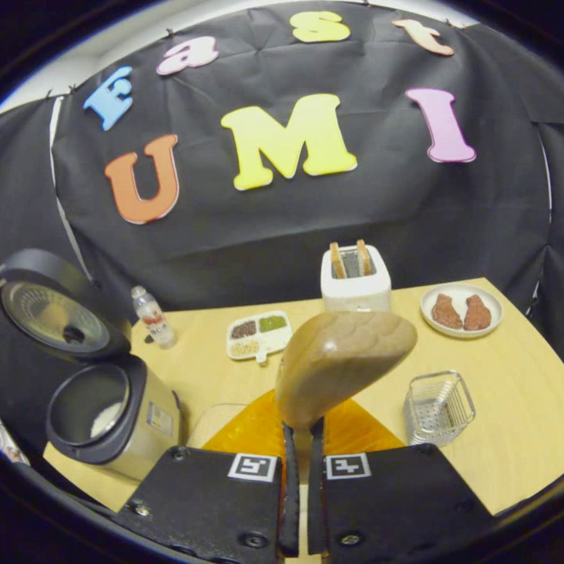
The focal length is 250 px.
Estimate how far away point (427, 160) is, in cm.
57.2
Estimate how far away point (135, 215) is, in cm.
69.1
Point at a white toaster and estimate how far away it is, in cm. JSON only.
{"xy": [358, 292], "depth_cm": 40.6}
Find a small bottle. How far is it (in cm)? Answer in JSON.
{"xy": [146, 306], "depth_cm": 53.5}
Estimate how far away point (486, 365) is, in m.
0.348
